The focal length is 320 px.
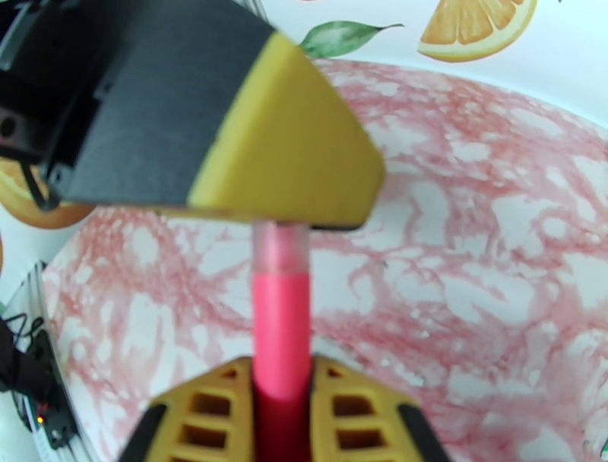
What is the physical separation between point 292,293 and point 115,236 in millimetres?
443

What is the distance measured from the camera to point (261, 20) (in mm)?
48

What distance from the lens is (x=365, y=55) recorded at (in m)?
0.531

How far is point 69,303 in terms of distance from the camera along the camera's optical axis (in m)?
0.376

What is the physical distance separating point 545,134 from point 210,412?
1.418ft

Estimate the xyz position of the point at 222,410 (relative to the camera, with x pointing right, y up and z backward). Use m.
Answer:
(-0.017, -0.050, -0.070)

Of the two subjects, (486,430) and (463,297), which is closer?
(486,430)

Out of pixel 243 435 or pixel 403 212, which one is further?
pixel 403 212

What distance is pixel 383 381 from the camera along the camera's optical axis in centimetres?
20.1

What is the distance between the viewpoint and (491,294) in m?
0.208

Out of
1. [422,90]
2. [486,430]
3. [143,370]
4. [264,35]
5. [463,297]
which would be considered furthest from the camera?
[422,90]

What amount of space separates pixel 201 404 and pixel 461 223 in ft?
0.881

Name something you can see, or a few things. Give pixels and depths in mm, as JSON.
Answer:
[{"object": "pink pen", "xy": [281, 334], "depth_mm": 71}]

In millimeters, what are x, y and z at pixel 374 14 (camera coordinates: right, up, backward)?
(155, 360, -453)

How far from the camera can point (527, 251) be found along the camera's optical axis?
0.213 metres

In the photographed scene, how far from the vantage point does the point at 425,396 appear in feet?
0.595

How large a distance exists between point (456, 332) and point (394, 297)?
0.061 metres

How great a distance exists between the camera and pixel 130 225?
1.423ft
